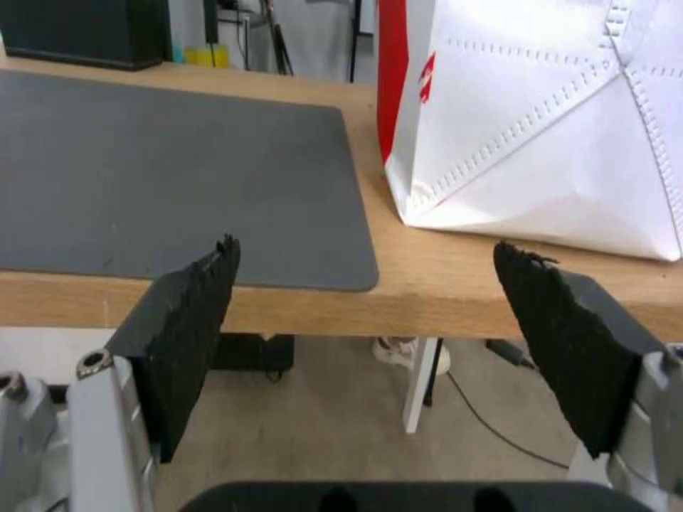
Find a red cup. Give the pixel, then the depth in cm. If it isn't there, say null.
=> null
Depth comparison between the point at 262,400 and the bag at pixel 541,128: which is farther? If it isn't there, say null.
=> the point at 262,400
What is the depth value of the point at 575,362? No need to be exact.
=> 9 cm
